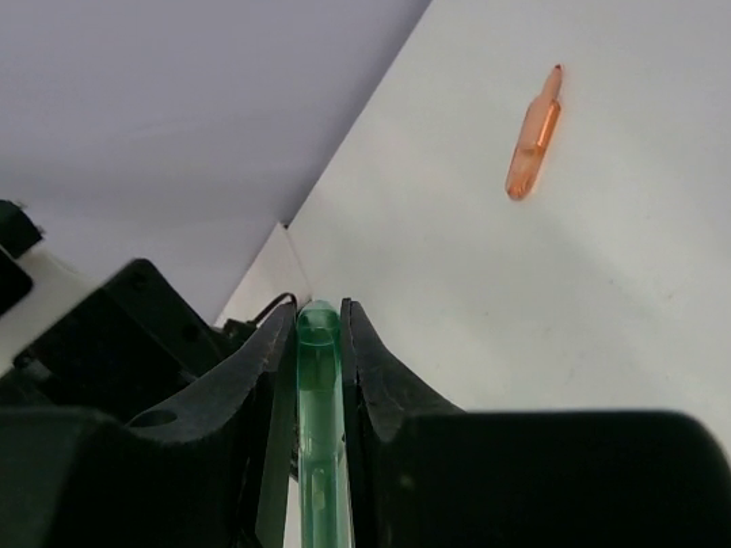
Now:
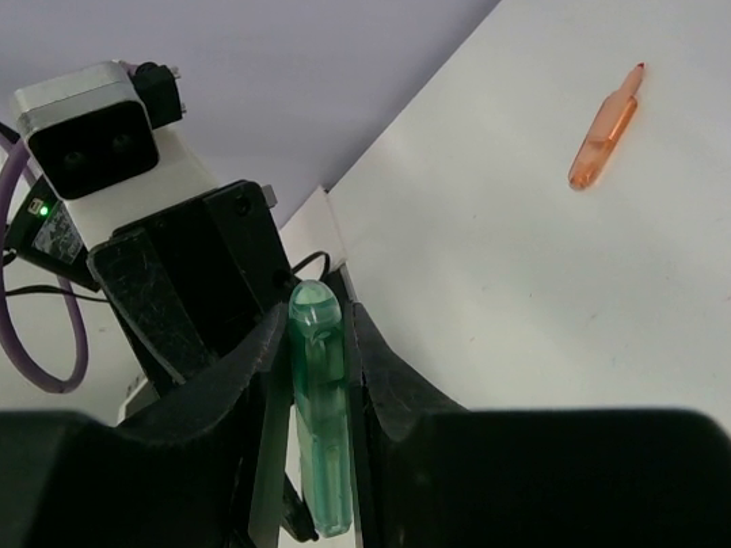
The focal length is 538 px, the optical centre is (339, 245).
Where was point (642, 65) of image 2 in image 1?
[559, 67]
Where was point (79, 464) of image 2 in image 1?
on the gripper
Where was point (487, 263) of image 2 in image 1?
[442, 285]
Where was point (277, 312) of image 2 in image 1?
on the gripper
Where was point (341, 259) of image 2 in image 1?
[307, 296]
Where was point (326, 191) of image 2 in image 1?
[285, 227]
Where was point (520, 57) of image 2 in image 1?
[447, 71]
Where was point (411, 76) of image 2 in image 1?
[349, 102]
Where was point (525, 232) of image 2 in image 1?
[473, 249]
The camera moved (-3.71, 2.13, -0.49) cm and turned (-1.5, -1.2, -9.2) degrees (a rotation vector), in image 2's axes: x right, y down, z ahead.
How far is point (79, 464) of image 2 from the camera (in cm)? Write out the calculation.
Match in image 1: it moves with the camera, so can't triangulate
Depth by eye ≈ 3.2 cm
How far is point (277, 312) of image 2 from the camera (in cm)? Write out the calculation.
Match in image 1: it moves with the camera, so can't triangulate
Depth by eye ≈ 13.4 cm
